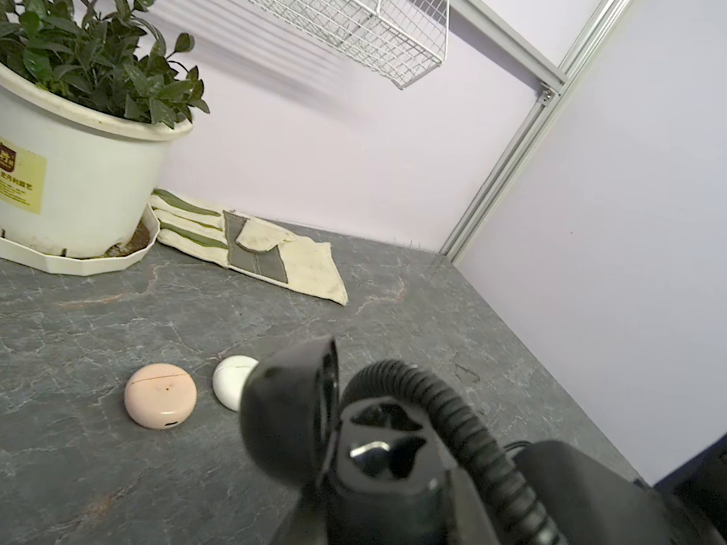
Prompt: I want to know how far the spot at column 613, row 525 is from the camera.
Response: 0.110 metres

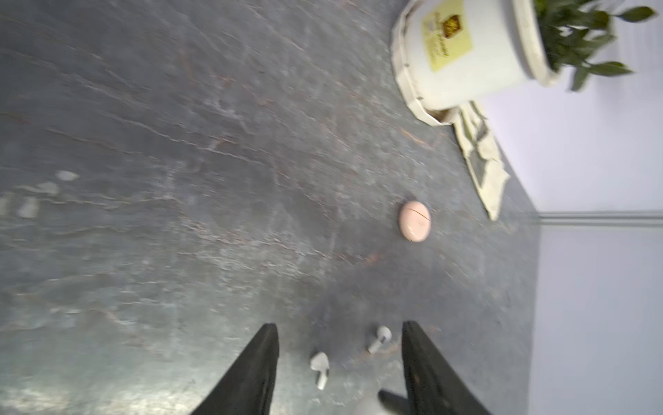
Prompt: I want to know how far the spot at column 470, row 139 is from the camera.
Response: 0.422 metres

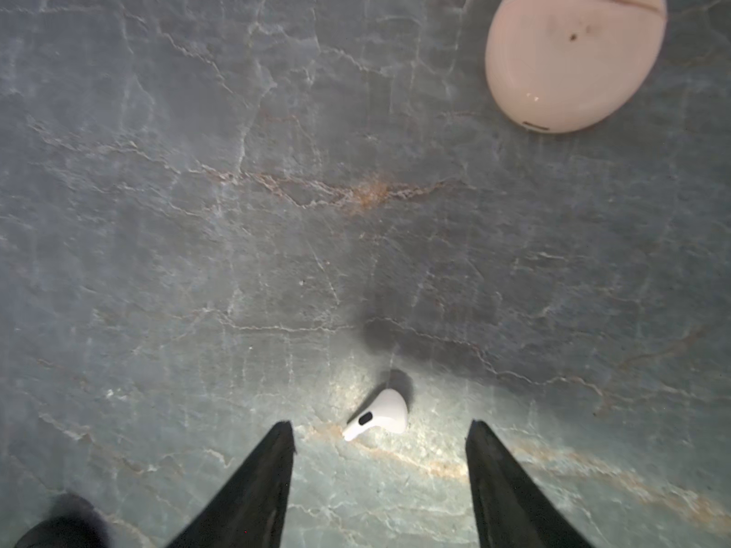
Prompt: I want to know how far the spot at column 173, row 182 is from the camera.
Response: 0.152 metres

